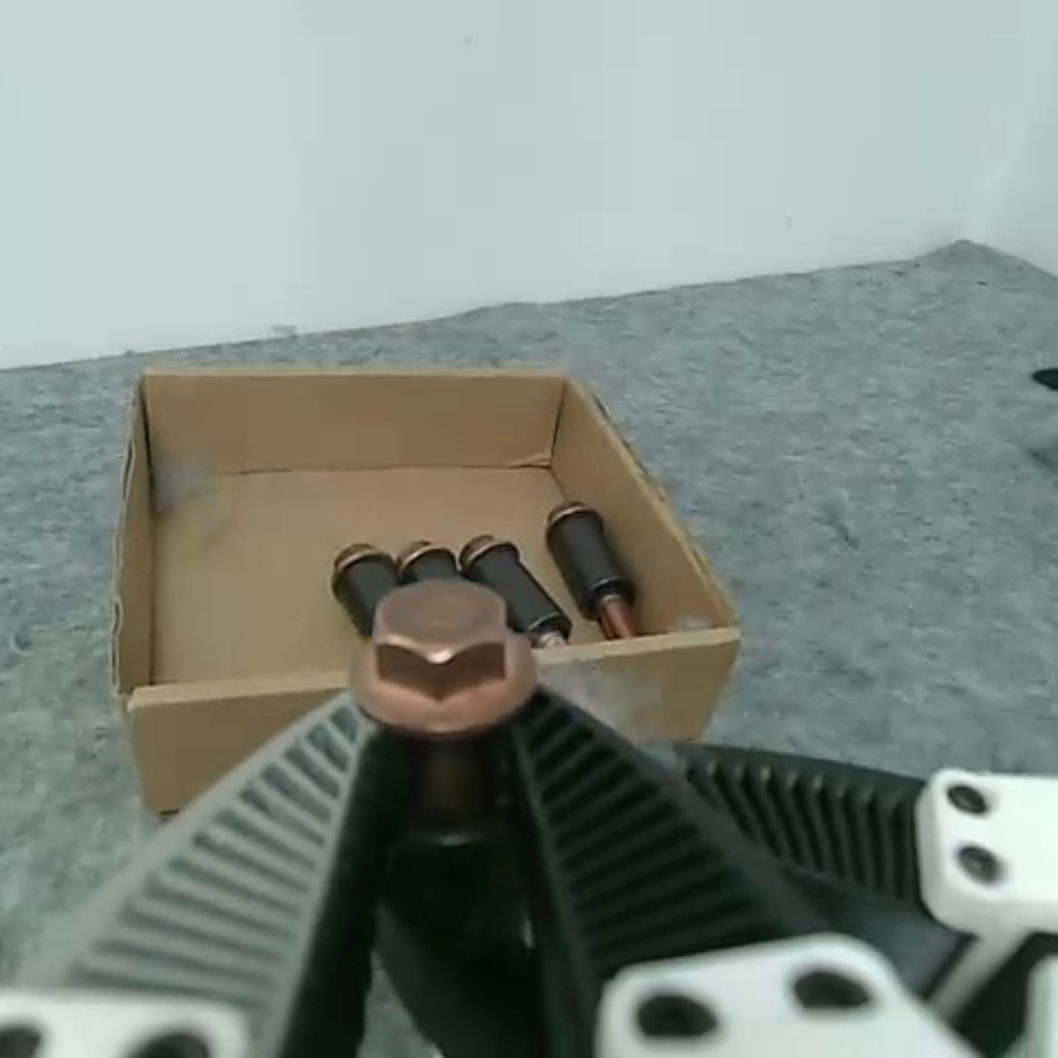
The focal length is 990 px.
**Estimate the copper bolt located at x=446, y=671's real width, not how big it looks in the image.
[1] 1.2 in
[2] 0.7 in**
2

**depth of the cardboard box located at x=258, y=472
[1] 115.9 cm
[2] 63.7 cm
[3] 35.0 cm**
3

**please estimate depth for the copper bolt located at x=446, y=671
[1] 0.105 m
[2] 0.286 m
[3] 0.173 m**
1

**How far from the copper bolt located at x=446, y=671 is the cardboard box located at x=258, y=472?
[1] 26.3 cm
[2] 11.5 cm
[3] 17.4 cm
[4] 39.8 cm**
1

